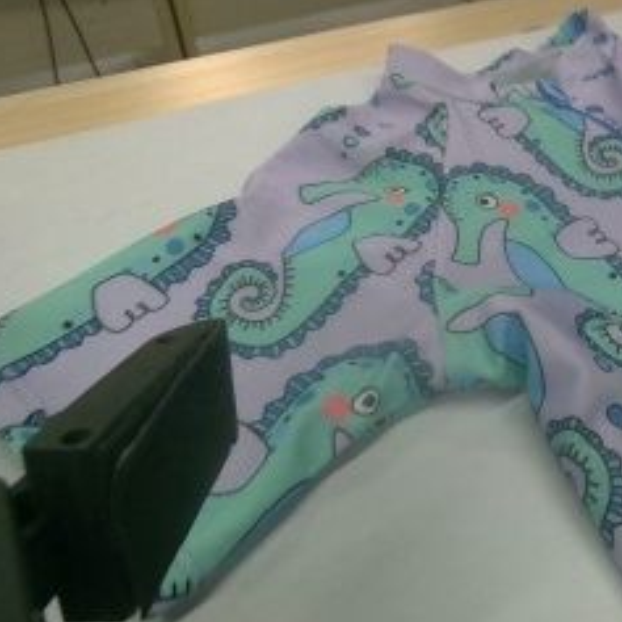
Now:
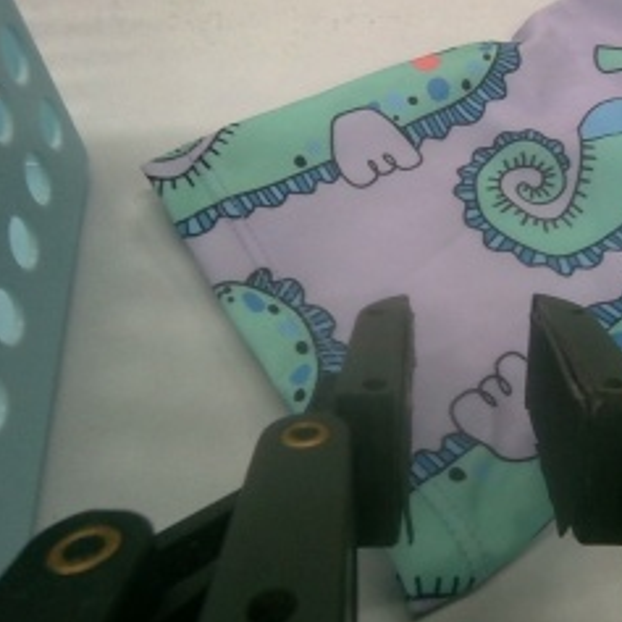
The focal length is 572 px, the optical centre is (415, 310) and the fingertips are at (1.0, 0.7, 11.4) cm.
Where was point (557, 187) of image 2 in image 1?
[270, 294]
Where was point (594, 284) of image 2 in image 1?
[297, 359]
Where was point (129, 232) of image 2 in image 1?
out of view
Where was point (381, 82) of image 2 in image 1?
[132, 253]
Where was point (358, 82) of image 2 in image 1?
[114, 257]
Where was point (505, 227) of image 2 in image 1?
[231, 335]
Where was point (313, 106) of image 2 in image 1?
[77, 283]
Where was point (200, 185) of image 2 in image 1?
out of view
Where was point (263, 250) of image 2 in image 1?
[38, 396]
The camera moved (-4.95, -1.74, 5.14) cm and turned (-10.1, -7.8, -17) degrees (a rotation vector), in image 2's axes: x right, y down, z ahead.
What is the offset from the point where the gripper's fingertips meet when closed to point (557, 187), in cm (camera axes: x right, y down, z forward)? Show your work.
In image 1: (270, 294)
Lens distortion: small
With the camera's turn undone = (270, 294) rotated by (10.1, 7.8, 17) degrees = (373, 164)
Disparity in x = 373 − 557 = -184 px
Pixels from centre = 373 − 415 = -42 px
Depth = (focal length × move right − pixels from centre × move ahead) ÷ disparity = (572 × (-4.95) − (-42) × 5.14) ÷ (-184) = (-2831.4 − (-215.88)) ÷ (-184) = -2615.52 ÷ (-184) = 14.2 cm
Right of the camera = (x − centre x) × depth ÷ focal length = (557 − 415) × 14.2 ÷ 572 = 3.5 cm
Down from the camera = (y − centre y) × depth ÷ focal length = (187 − 310) × 14.2 ÷ 572 = -3.1 cm
Offset = (right, down, depth) − fingertips = (3.5, -3.1, 14.2) − (1.0, 0.7, 11.4) = (2.5, -3.8, 2.8) cm
Would the fingertips close on that exact spot? no
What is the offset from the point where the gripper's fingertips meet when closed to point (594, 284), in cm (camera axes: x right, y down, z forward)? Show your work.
In image 1: (297, 359)
Lens distortion: small
With the camera's turn undone = (297, 359) rotated by (10.1, 7.8, 17) degrees = (381, 234)
Disparity in x = 381 − 594 = -213 px
Pixels from centre = 381 − 415 = -34 px
Depth = (focal length × move right − pixels from centre × move ahead) ÷ disparity = (572 × (-4.95) − (-34) × 5.14) ÷ (-213) = (-2831.4 − (-174.76)) ÷ (-213) = -2656.64 ÷ (-213) = 12.5 cm
Right of the camera = (x − centre x) × depth ÷ focal length = (594 − 415) × 12.5 ÷ 572 = 3.9 cm
Down from the camera = (y − centre y) × depth ÷ focal length = (284 − 310) × 12.5 ÷ 572 = -0.6 cm
Offset = (right, down, depth) − fingertips = (3.9, -0.6, 12.5) − (1.0, 0.7, 11.4) = (2.9, -1.3, 1.1) cm
Would the fingertips close on that exact spot? maybe
